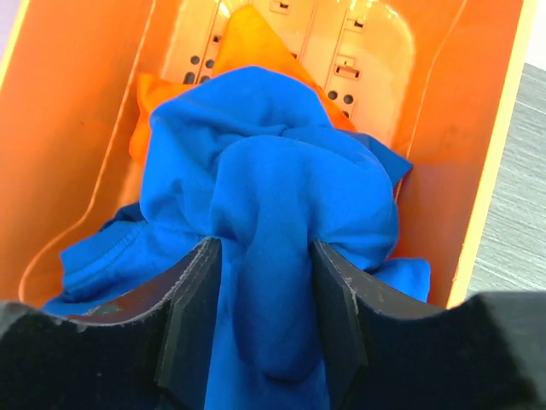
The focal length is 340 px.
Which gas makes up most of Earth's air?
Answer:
Nitrogen
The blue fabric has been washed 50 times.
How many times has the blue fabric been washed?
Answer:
50 times
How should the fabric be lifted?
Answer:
Pinch a fold and lift gently.
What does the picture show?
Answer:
A black two-fingered gripper is at a bunched piece of blue fabric in an orange bin, with some orange material behind it.
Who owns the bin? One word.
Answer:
Unknown
Is the camera closer to the spot at (245, 381) than to the point seen at (247, 34)?
Answer:
yes
